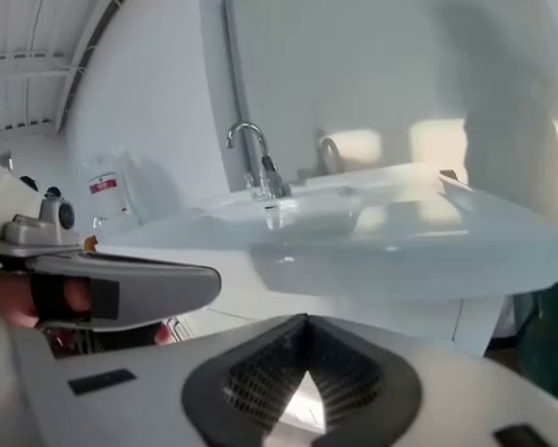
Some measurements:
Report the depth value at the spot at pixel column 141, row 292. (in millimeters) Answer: Roughly 87 mm
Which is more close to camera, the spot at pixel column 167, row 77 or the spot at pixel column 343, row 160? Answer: The spot at pixel column 343, row 160
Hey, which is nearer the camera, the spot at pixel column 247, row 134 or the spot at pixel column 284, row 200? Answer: The spot at pixel column 284, row 200
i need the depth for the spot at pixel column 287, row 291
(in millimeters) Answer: Roughly 180 mm
